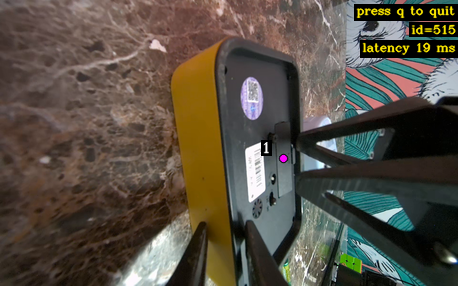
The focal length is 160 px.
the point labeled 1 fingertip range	7 cm
